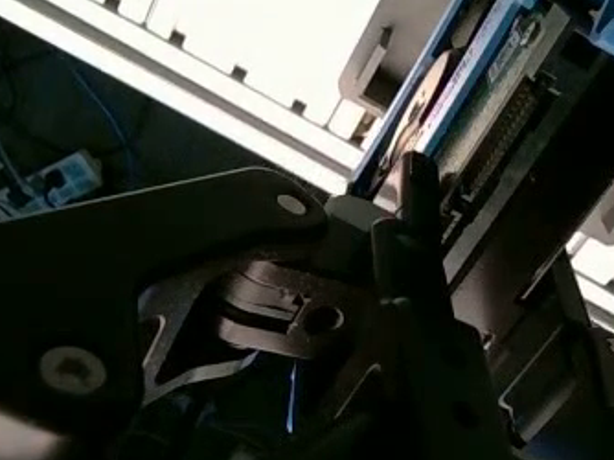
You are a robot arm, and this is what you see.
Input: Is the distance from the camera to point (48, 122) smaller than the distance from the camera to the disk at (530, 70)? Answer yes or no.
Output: No
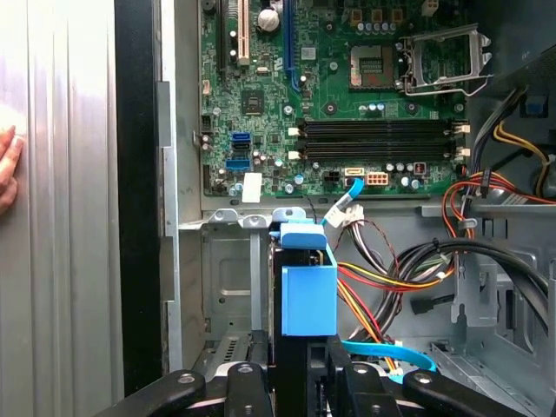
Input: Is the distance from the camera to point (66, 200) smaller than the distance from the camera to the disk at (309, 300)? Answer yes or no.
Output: No
